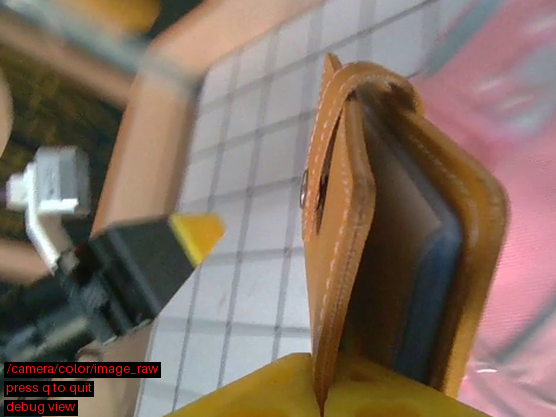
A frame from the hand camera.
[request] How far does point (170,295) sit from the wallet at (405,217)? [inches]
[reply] 8.7
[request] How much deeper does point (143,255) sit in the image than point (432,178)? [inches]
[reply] 7.7
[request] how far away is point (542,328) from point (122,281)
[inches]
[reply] 9.8
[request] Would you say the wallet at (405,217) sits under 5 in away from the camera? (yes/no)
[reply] yes
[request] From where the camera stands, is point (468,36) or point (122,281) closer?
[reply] point (122,281)
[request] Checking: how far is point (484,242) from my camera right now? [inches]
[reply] 2.8
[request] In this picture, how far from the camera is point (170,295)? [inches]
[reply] 11.0
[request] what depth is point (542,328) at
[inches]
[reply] 10.3
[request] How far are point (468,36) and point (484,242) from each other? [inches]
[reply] 15.6
